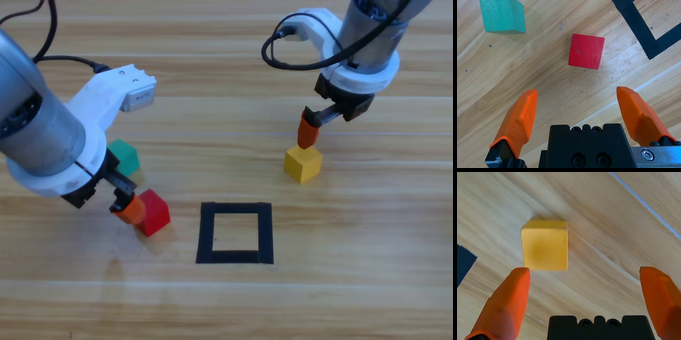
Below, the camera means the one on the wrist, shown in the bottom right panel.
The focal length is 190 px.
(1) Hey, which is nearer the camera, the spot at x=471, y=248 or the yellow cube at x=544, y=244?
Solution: yellow cube at x=544, y=244
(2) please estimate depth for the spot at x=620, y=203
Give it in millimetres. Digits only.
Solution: 193
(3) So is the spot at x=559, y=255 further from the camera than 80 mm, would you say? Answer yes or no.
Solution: yes
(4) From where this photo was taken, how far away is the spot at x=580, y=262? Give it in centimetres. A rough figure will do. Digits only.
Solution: 22
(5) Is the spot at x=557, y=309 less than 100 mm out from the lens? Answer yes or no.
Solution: no
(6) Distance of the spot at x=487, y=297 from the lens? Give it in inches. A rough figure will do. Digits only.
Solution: 9
